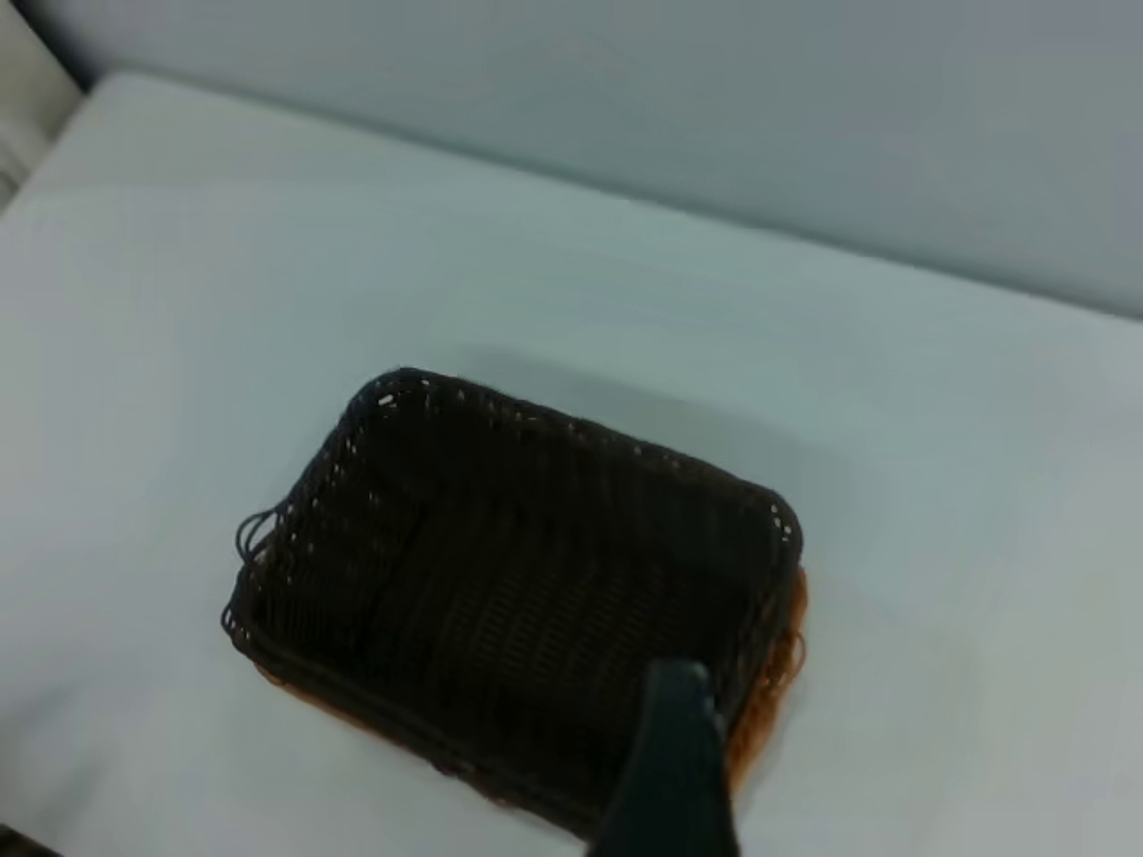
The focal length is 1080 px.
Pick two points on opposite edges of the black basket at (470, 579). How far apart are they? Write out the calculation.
Real span ≈ 21.0 cm
Edges: (434, 763), (579, 419)
Apparent span = √((579 − 434)² + (763 − 419)²) = 373 px
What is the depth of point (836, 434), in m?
0.745
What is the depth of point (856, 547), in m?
0.709
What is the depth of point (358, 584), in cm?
72.3
